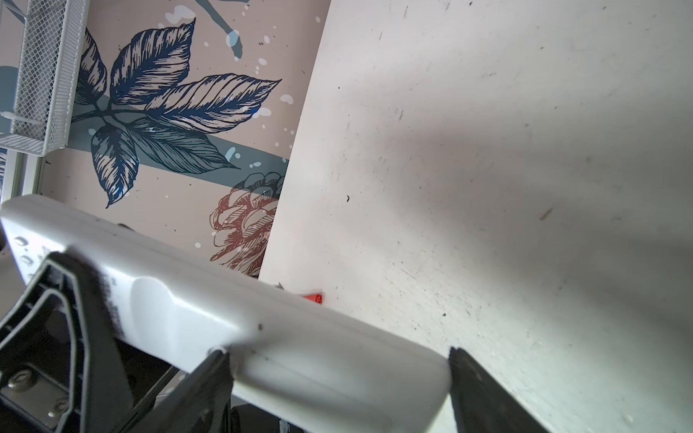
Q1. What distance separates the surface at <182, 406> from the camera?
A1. It's about 6.6 cm away.

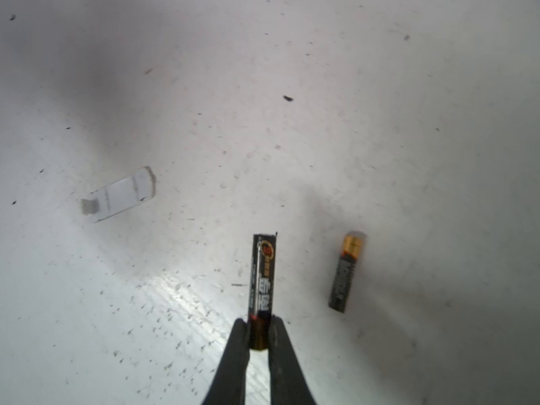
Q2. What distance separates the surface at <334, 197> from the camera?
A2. It's about 15.6 cm away.

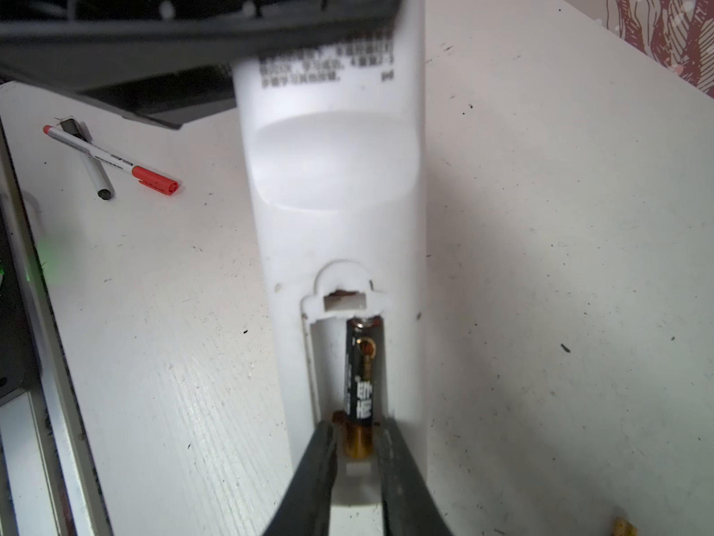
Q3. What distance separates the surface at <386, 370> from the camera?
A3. It's about 8.9 cm away.

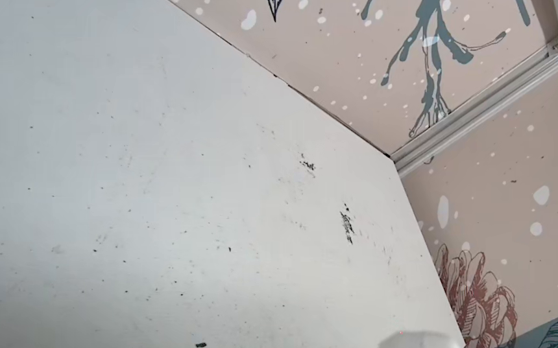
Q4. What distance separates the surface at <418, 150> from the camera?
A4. It's about 91.4 cm away.

